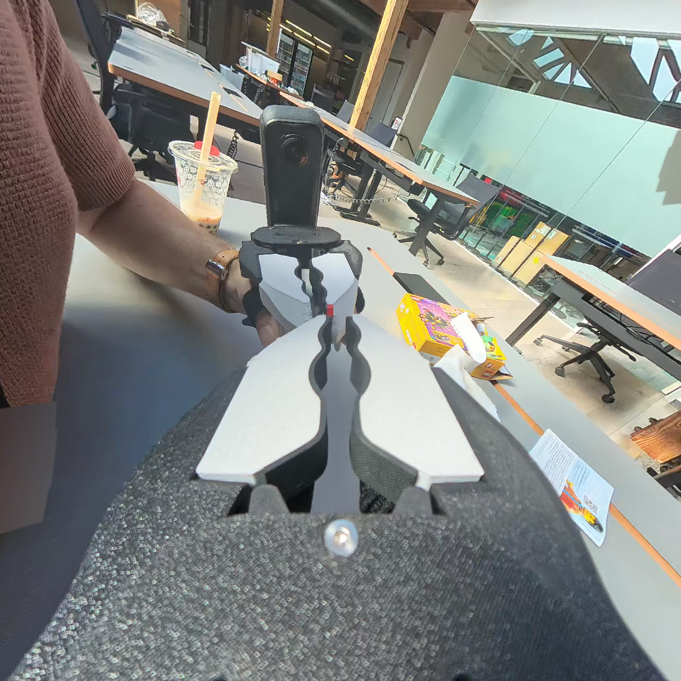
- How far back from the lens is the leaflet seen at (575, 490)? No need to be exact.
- 37 centimeters
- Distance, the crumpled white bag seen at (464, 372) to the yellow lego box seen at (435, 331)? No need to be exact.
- 14 centimeters
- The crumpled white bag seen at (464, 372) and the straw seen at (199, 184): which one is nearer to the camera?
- the crumpled white bag
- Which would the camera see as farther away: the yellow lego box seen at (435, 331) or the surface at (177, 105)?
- the surface at (177, 105)
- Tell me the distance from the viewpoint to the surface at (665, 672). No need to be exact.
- 25 centimeters
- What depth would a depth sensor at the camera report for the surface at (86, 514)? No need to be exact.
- 20 centimeters
